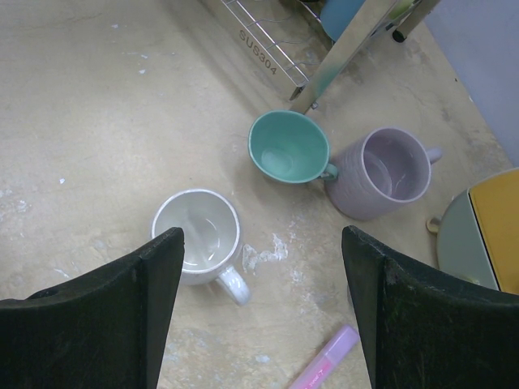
1. Looking at this photo, what's the depth of the teal cup at pixel (289,147), in m?
approximately 0.406 m
2. Say the depth of the white cup at pixel (203,212). I need it in m.
approximately 0.340 m
3. Let me check the distance from the teal cup at pixel (289,147) to the pink cup at pixel (384,168). I need it in m.
approximately 0.134 m
4. will need to grip the pink cup at pixel (384,168), how wide is it
I need it in m.
approximately 0.123 m
5. closer to camera: the small pink bar at pixel (346,338) or the pink cup at pixel (384,168)?
the small pink bar
